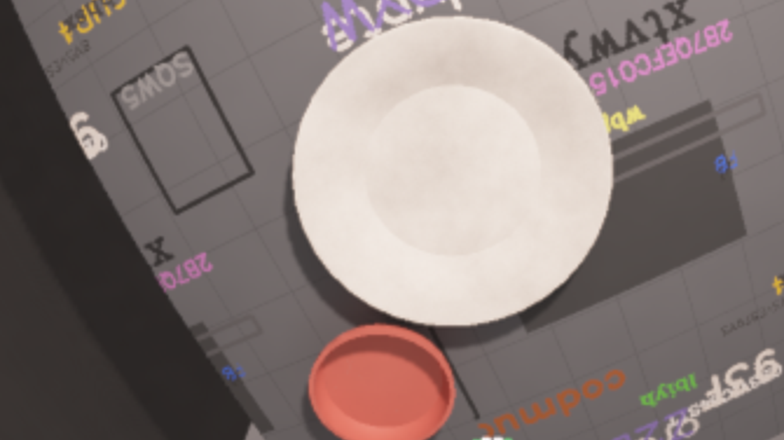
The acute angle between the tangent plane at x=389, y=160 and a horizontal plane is 0 degrees.
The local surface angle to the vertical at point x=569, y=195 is 64 degrees.
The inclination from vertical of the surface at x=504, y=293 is 63 degrees.
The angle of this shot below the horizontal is 71 degrees.
